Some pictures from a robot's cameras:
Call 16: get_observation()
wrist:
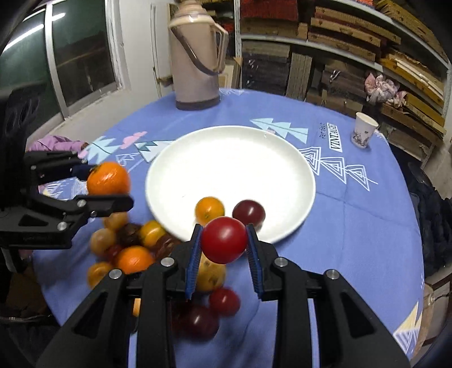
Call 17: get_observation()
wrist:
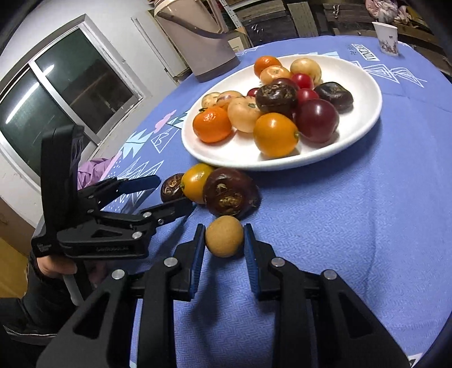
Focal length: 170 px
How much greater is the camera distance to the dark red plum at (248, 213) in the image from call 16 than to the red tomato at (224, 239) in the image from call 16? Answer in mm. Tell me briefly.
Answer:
The gap is 94 mm.
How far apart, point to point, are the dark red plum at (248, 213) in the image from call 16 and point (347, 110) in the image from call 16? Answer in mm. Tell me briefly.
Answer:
It's about 1340 mm.
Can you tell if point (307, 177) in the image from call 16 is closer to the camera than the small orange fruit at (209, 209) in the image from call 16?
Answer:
Nope
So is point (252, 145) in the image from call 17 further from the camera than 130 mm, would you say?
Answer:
Yep
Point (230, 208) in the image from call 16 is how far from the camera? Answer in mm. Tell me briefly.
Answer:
Around 242 mm.
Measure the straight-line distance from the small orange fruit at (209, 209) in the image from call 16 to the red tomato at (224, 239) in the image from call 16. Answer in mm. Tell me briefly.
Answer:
approx 98 mm
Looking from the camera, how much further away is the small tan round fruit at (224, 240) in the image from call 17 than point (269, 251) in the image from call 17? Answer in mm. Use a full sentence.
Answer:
The small tan round fruit at (224, 240) in the image from call 17 is 21 mm farther back.
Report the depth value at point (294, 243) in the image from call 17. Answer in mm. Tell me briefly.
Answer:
108 mm from the camera.
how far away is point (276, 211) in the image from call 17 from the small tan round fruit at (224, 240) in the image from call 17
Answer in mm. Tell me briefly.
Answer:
The distance is about 47 mm.
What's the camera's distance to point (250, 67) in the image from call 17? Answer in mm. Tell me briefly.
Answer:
Roughly 258 mm.
